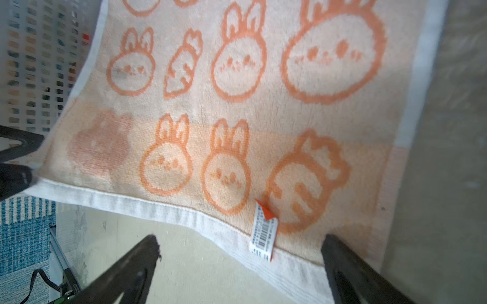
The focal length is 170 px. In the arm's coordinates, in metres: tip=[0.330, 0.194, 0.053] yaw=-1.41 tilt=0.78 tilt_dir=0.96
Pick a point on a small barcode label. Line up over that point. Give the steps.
Small barcode label: pixel (263, 237)
Where the gripper would land: (262, 229)
Error right in the image ≈ 0.000 m
Error up in the image ≈ -0.005 m
Image right, in the arm's axes = (cos(yaw), sin(yaw)) = (cos(-1.41), sin(-1.41)) = (0.160, -0.987)
Image up, in the arm's axes = (-sin(yaw), cos(yaw)) = (0.987, 0.160)
Move = error right · image right + error up · image up = 0.000 · (0.160, -0.987) + (-0.005) · (0.987, 0.160) = (-0.005, -0.001) m
Goal = tip + move = (0.330, 0.194) + (-0.005, -0.001) = (0.325, 0.193) m
Distance to move = √((-0.005)² + (-0.001)²) = 0.005 m
Lined up before the move (within 0.02 m)? 0.005 < 0.02, so yes
